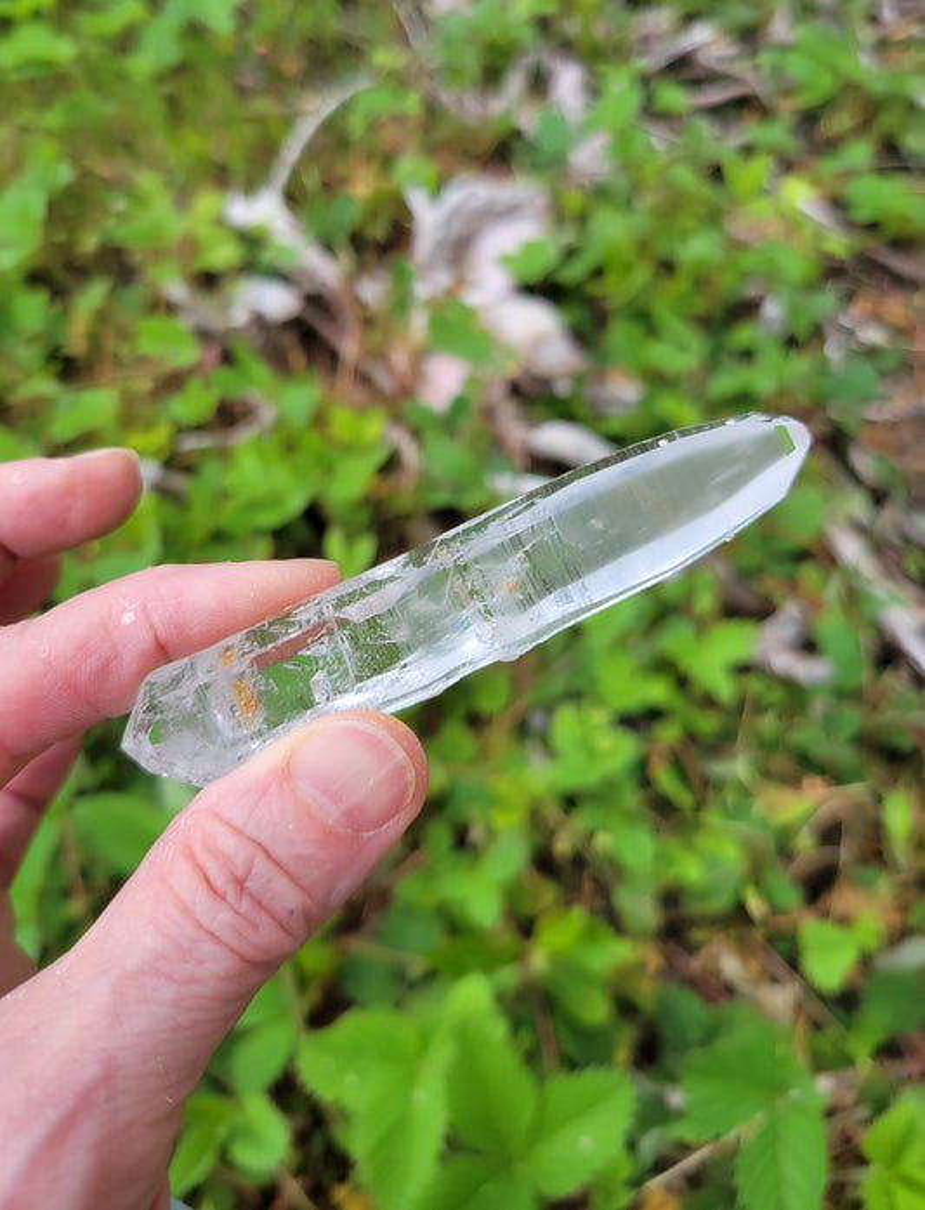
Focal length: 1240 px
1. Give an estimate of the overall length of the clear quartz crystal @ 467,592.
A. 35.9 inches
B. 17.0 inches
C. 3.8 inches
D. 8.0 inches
C
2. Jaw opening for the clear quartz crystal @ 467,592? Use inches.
0.7 inches
